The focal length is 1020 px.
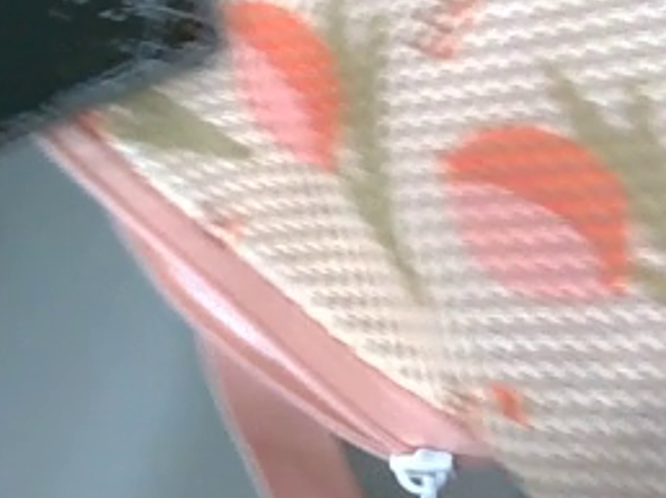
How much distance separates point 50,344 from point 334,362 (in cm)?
9.7

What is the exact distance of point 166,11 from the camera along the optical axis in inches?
6.58

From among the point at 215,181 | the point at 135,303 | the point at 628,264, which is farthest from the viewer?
the point at 135,303

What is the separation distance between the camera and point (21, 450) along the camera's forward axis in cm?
24.6

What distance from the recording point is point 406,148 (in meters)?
0.162

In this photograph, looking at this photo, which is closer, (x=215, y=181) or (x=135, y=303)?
(x=215, y=181)

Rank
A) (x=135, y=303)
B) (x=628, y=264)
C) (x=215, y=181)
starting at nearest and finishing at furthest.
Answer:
(x=628, y=264), (x=215, y=181), (x=135, y=303)

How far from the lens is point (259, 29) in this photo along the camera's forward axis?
17.2 centimetres

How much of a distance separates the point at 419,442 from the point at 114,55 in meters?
0.075

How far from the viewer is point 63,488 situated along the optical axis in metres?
0.238

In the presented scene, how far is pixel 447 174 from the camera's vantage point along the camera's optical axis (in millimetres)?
158

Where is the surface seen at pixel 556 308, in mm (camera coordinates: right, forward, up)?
(34, 151, -9)

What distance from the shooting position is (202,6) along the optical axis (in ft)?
0.561

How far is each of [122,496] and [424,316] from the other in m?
0.100

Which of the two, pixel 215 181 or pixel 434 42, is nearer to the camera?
pixel 434 42

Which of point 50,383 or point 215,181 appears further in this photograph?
point 50,383

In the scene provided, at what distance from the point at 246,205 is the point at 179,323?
2.17 inches

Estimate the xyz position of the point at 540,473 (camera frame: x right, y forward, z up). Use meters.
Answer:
(0.033, 0.155, -0.035)

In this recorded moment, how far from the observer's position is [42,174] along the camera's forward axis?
24.9cm

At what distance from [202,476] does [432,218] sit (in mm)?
89

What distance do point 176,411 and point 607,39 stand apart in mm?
124

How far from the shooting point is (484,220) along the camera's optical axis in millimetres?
156

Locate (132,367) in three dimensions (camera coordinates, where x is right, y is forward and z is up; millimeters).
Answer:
(-44, 230, -27)
